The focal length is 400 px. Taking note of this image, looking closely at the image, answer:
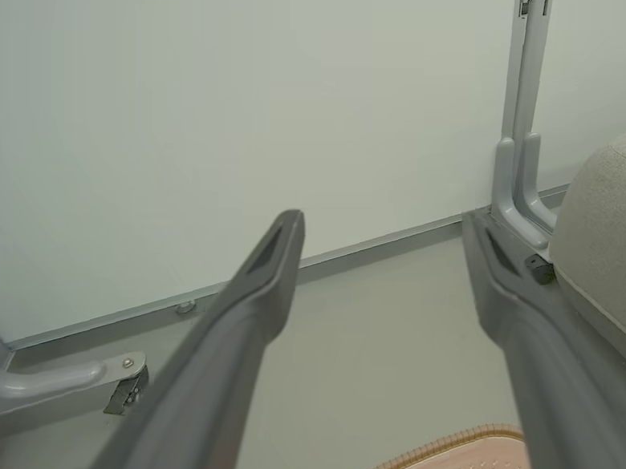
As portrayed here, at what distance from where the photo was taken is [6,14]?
0.453m

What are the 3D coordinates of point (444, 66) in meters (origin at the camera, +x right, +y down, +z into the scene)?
(0.215, -0.276, 0.605)

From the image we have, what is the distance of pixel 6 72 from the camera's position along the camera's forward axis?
0.484m

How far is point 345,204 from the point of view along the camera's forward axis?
704 mm

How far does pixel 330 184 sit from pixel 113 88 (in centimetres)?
33.6

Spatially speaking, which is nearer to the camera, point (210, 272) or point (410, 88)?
point (410, 88)

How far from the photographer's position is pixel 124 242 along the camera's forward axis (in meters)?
0.639

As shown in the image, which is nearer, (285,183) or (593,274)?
(593,274)

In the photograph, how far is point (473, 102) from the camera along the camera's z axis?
0.653 meters

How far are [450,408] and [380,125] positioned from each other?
1.455 ft

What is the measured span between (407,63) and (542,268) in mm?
433

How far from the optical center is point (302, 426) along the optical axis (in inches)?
22.46

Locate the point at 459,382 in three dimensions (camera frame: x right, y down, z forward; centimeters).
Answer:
(21.8, 22.1, 57.5)

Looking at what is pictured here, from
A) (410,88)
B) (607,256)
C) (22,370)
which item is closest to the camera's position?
(607,256)

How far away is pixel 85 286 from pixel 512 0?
81.9cm

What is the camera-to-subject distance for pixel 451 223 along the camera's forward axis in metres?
0.871

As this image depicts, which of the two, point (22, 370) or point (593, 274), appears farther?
point (22, 370)

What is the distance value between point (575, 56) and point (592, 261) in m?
0.417

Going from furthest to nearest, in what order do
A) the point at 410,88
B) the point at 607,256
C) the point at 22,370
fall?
the point at 22,370
the point at 410,88
the point at 607,256

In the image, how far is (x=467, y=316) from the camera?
66.5cm

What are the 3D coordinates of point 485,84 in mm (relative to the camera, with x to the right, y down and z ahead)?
(304, -264, 641)

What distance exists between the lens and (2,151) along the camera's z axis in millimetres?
531

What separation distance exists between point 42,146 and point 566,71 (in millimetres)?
851
